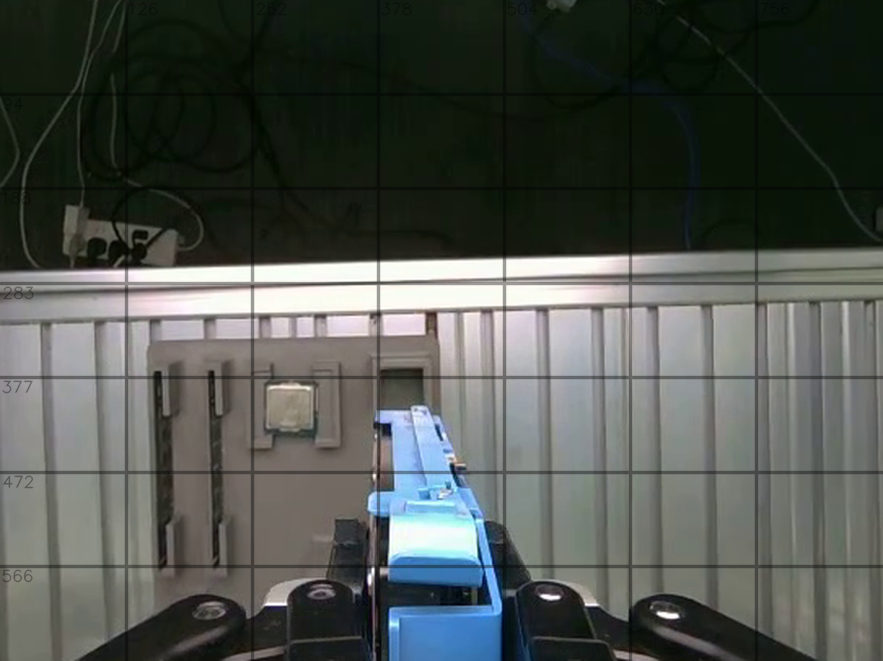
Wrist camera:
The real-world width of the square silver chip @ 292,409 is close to 34 millimeters.
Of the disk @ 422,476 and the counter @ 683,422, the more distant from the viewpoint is the counter.
